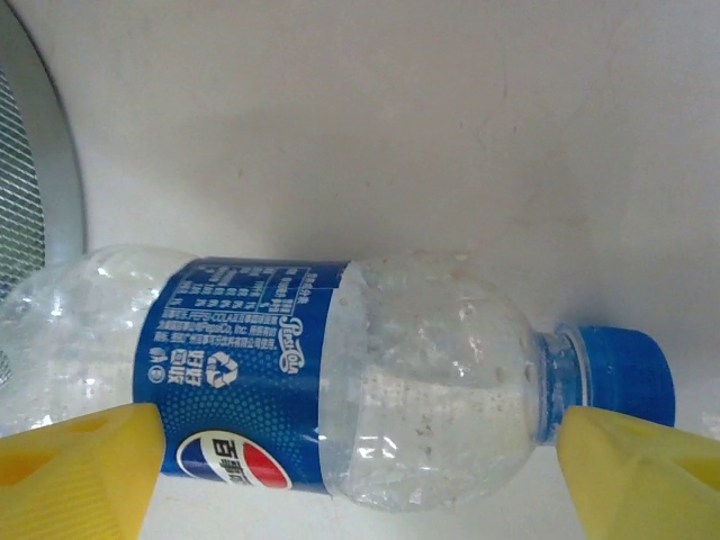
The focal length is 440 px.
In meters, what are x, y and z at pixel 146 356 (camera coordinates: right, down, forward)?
(-0.046, 0.019, 0.095)

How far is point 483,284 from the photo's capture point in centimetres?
11.1

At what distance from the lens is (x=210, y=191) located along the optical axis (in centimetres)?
15.8

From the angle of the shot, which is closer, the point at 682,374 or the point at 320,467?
the point at 320,467

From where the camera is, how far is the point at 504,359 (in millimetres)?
95

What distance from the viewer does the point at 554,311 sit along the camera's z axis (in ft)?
0.396

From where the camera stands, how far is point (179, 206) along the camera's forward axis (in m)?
0.166

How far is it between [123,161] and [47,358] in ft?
0.312

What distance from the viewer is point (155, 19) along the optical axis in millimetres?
150

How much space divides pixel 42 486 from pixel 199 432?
0.112ft

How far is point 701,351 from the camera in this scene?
109 mm

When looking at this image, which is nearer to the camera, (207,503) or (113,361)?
(113,361)

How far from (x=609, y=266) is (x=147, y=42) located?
16.4 cm

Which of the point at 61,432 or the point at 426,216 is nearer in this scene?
the point at 61,432

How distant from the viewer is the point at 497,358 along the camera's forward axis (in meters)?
0.095

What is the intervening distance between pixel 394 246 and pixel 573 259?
4.9 centimetres

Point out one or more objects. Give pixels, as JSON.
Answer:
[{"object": "clear Pepsi bottle", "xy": [339, 372]}]

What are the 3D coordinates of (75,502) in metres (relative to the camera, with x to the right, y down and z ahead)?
(-0.043, 0.036, 0.067)
